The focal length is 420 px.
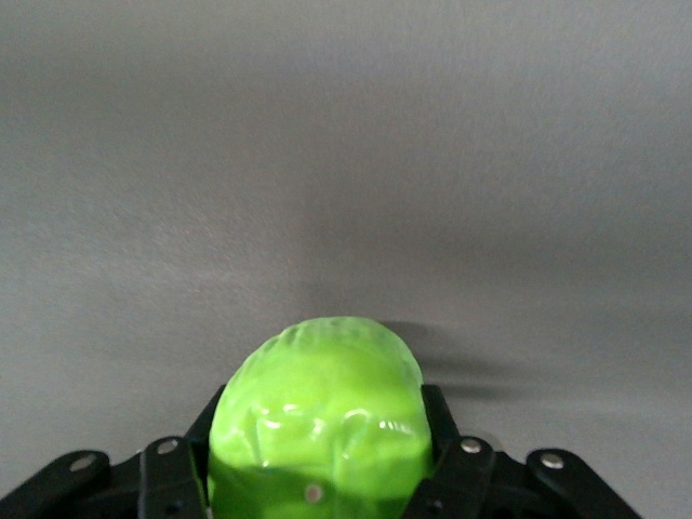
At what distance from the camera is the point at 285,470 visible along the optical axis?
103 millimetres

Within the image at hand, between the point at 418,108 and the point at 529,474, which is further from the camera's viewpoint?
the point at 418,108

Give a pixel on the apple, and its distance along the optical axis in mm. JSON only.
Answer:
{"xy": [318, 416], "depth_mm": 105}

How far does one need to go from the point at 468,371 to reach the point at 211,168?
0.454 ft

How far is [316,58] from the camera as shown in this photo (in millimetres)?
179

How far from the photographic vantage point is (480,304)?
0.172m

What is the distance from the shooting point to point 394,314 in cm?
17.4

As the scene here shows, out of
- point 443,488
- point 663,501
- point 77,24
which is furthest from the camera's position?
point 77,24

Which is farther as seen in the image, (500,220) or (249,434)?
(500,220)

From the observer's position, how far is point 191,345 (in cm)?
17.9

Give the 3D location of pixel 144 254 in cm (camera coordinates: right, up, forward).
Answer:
(-8.9, 0.3, 18.1)

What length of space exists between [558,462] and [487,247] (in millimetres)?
90

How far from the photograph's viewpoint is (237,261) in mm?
178

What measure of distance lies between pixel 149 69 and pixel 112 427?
0.158 meters

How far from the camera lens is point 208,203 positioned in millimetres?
180

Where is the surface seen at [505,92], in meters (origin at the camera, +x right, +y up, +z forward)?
(0.065, 0.070, 0.173)

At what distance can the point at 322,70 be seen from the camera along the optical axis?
178 mm

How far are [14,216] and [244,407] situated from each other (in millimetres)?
155
